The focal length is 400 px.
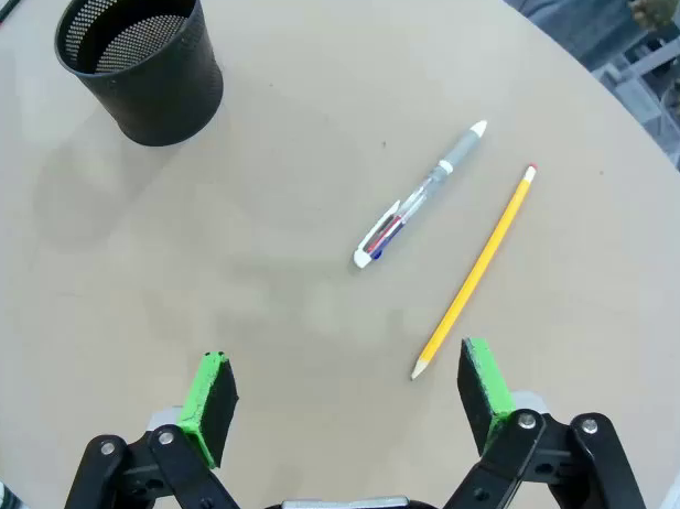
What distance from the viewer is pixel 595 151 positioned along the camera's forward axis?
0.291 metres

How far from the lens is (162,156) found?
0.792 ft

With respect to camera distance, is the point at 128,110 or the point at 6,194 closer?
the point at 128,110

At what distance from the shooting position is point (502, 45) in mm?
290

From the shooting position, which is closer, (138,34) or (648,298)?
(138,34)

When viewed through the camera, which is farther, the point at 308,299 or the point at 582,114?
the point at 582,114

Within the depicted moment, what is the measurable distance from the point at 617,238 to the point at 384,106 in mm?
226

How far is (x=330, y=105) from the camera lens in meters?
0.261

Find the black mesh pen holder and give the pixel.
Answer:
(142,58)

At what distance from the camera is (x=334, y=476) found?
0.232 meters

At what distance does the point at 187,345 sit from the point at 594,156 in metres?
0.349

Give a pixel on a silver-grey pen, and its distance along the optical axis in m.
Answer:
[419, 196], 0.260 m

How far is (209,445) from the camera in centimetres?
9.8

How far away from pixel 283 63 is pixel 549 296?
0.257 meters

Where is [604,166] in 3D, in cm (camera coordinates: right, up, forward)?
(23.1, 7.8, 29.1)

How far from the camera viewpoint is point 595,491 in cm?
6.5

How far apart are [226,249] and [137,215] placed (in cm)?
6.5

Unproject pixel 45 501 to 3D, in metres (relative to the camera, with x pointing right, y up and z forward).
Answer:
(-0.222, -0.184, 0.198)

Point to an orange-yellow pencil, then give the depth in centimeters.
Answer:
(476, 272), 26.0 centimeters

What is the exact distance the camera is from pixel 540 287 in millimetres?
268
